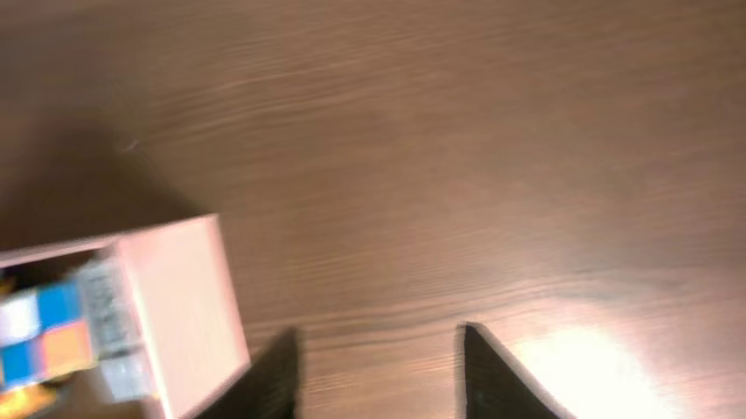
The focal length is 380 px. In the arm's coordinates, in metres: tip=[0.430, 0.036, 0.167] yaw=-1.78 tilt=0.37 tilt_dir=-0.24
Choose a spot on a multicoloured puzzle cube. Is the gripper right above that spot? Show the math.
Multicoloured puzzle cube: pixel (44, 338)
Going straight down, the gripper lands at: (367, 243)
Gap right in the image ≈ -0.189 m
Gap up in the image ≈ -0.050 m
Image right, in the arm's axes = (cos(yaw), sin(yaw)) = (cos(-1.78), sin(-1.78)) = (-0.208, -0.978)
Image up, in the arm's axes = (-sin(yaw), cos(yaw)) = (0.978, -0.208)
Move = gap right × image right + gap up × image up = -0.189 × (-0.208, -0.978) + (-0.050) × (0.978, -0.208) = (-0.010, 0.195) m
Goal = tip + move = (0.430, 0.036) + (-0.010, 0.195) = (0.420, 0.231) m
Distance to move = √((-0.010)² + 0.195²) = 0.195 m
Lined up (within 0.02 m)? 0.195 ≥ 0.02, so no
